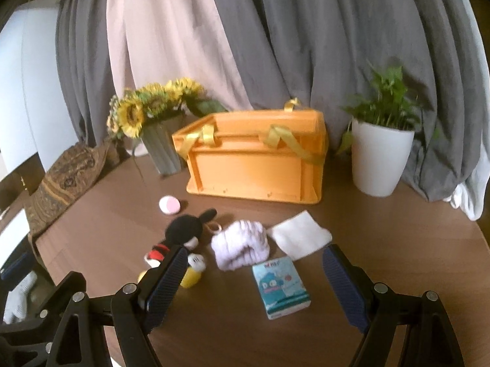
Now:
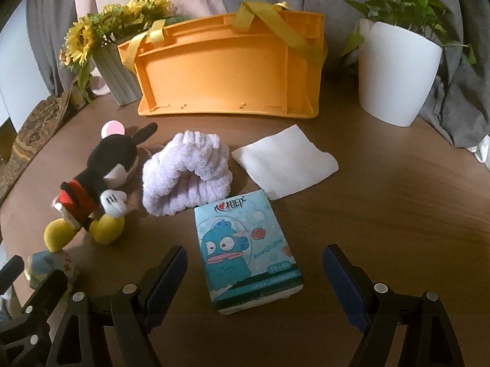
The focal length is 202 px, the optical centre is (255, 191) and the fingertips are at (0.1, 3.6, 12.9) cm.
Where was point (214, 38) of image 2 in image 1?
[251, 149]
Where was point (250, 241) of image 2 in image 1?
[284, 281]
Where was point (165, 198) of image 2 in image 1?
[231, 260]
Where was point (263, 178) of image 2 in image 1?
[286, 248]
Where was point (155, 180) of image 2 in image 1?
[228, 250]
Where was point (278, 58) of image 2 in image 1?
[294, 163]
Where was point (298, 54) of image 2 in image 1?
[307, 162]
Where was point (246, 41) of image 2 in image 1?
[273, 152]
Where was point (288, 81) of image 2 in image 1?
[301, 180]
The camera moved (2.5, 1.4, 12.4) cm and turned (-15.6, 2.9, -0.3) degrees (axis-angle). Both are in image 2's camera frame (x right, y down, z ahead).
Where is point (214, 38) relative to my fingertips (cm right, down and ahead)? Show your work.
In image 1: (251, 149)
Lens distortion: too large to triangulate
Estimated depth: about 17.6 cm
Right of the camera: about -4.6 cm
Down from the camera: about -17.3 cm
From the fingertips = (right, down, depth) - fingertips = (-4.6, -17.3, 17.6) - (0.1, 3.6, 12.9) = (-4.7, -20.9, 4.7) cm
Between the fingers? no
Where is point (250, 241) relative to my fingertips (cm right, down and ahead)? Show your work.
In image 1: (284, 281)
Lens distortion: too large to triangulate
Estimated depth: about 11.0 cm
Right of the camera = (x - centre x) * depth / focal length = (250 - 255) * 11.0 / 202 = -0.3 cm
Down from the camera = (y - centre y) * depth / focal length = (241 - 191) * 11.0 / 202 = 2.7 cm
From the fingertips = (right, down, depth) - fingertips = (-0.3, 2.7, 11.0) - (0.1, 3.6, 12.9) = (-0.4, -0.9, -1.9) cm
Between the fingers? maybe
